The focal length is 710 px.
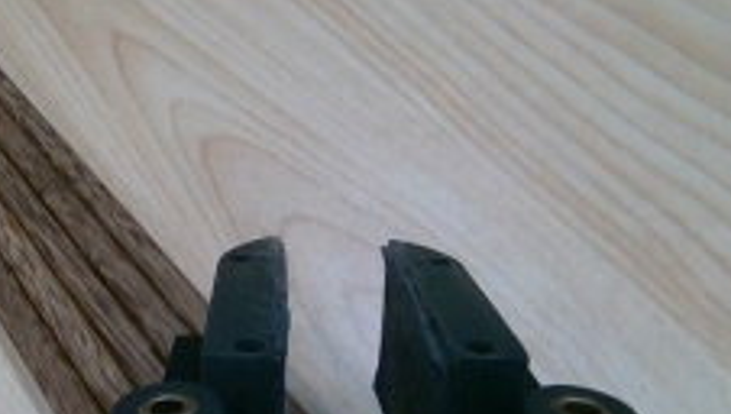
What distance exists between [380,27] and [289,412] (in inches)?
4.35

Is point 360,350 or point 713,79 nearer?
point 360,350

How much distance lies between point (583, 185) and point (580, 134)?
0.63 inches

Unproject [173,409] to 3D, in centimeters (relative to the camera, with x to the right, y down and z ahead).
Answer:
(-1.9, 2.0, 6.8)

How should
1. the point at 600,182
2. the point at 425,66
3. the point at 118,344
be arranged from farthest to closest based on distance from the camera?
the point at 425,66 > the point at 600,182 > the point at 118,344

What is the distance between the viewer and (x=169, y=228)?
14.5cm

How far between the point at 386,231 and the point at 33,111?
85mm

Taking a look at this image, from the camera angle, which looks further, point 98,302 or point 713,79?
point 713,79

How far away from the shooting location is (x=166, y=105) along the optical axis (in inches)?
6.59

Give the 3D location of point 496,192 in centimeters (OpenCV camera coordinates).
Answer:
(2.8, -0.3, 15.7)

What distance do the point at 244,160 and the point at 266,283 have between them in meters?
0.075

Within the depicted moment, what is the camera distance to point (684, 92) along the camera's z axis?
0.598 feet

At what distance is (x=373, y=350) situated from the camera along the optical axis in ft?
0.427

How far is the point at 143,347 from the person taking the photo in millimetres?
121

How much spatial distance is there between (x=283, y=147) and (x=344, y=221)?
0.025 metres

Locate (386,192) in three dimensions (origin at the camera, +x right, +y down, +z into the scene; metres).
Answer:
(0.004, -0.003, 0.155)

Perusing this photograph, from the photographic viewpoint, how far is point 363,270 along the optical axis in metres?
0.142

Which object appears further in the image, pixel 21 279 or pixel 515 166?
pixel 515 166

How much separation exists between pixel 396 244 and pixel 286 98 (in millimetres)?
82

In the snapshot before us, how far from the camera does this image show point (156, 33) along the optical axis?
184 millimetres

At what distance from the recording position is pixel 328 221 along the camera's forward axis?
148 mm

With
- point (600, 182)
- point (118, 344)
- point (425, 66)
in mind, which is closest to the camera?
point (118, 344)

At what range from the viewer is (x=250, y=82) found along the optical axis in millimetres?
174
